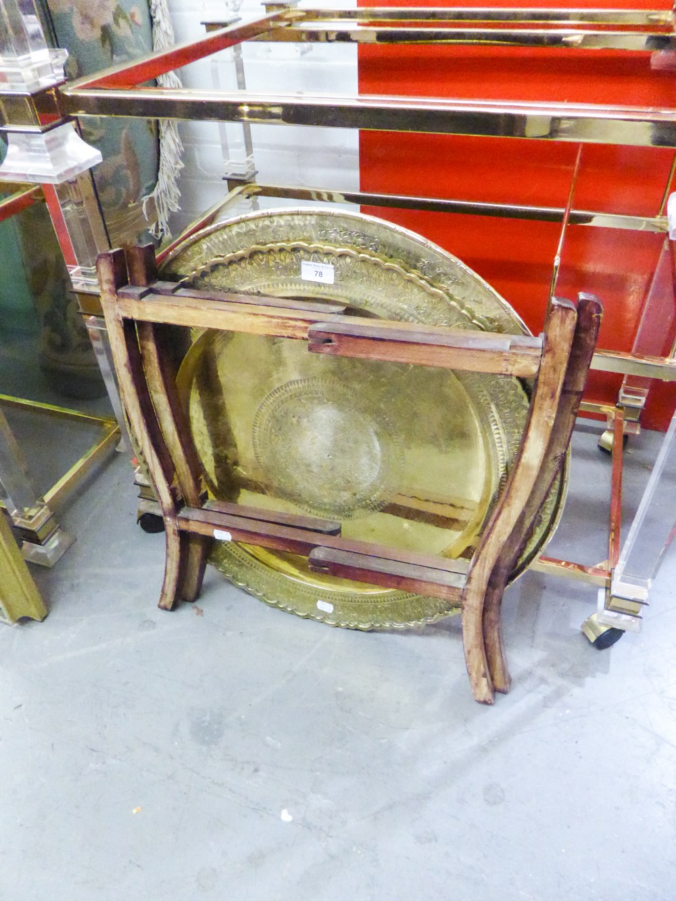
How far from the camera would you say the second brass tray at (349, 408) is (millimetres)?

1292

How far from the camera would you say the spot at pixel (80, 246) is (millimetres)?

1309

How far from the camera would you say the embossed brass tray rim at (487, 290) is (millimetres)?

1101

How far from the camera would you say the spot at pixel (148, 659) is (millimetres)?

1431

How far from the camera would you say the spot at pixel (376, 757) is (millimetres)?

1298

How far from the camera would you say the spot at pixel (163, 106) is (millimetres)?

1113

